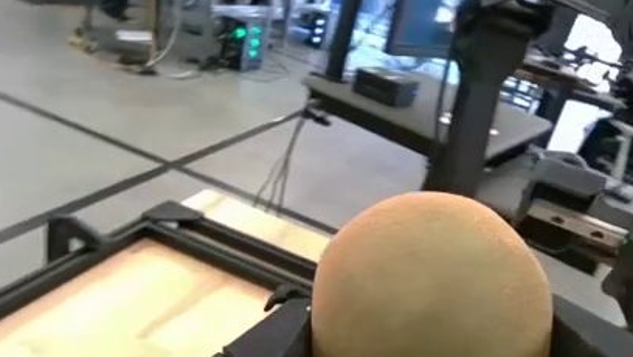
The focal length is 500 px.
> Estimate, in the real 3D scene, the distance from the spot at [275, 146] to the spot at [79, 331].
119.6 inches
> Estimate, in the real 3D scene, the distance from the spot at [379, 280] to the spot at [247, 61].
205.4 inches
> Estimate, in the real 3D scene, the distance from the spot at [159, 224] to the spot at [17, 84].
131.9 inches
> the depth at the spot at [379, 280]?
3.1 inches
